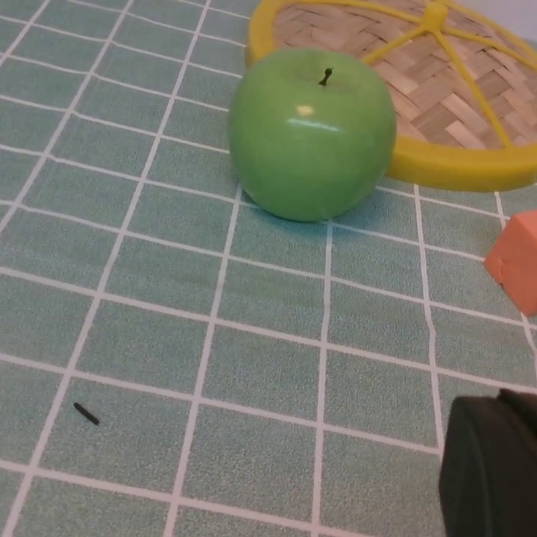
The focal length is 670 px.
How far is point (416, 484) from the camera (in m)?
0.241
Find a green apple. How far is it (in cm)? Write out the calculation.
Pixel: (311, 120)
Opposite edges: (311, 49), (311, 221)
Size in pixels = 221 − 49 = 172 px
True size ≈ 7.6 cm
Depth = focal length × true size ÷ size in pixels = 670 × 7.6 ÷ 172 = 29.6 cm
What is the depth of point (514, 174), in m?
0.375
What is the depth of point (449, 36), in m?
0.429
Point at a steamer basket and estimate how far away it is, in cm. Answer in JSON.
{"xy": [483, 99], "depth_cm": 39.4}
